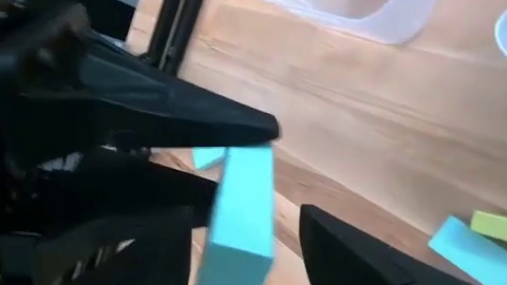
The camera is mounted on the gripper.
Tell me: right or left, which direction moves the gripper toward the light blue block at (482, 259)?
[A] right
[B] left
[A] right

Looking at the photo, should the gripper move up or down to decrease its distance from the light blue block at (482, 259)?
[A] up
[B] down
[B] down

